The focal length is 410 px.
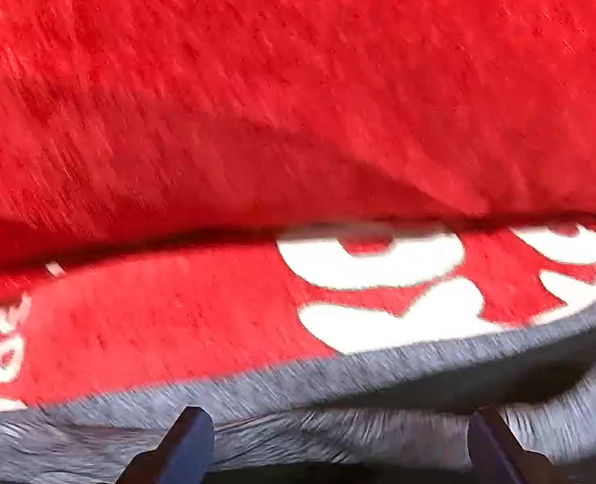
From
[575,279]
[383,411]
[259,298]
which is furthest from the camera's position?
[575,279]

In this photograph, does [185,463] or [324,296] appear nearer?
[185,463]

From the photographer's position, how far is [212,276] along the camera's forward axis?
0.214m

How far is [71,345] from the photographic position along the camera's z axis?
18.9 cm

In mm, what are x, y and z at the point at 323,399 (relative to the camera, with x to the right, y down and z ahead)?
(12, 76, 187)

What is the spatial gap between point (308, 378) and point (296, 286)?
1.97 inches

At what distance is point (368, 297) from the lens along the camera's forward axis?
222 millimetres

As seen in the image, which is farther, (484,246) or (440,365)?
(484,246)

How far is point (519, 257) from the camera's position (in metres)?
0.255

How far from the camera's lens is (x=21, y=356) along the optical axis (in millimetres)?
187

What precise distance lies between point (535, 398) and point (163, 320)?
0.712ft

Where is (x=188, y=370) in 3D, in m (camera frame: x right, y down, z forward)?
(-0.055, 0.061, 0.189)

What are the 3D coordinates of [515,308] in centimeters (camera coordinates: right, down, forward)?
(13.9, 3.9, 23.1)

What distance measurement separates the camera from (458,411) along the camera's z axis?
0.630ft

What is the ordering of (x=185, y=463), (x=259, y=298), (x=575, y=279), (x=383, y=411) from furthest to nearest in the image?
(x=575, y=279), (x=259, y=298), (x=383, y=411), (x=185, y=463)

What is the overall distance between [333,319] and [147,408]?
107 mm

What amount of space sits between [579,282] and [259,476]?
0.849 ft

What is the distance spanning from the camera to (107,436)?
0.509 ft

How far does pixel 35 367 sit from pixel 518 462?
0.226m

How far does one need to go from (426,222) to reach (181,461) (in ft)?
0.691

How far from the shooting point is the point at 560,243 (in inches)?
10.53

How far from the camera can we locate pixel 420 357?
20.6cm
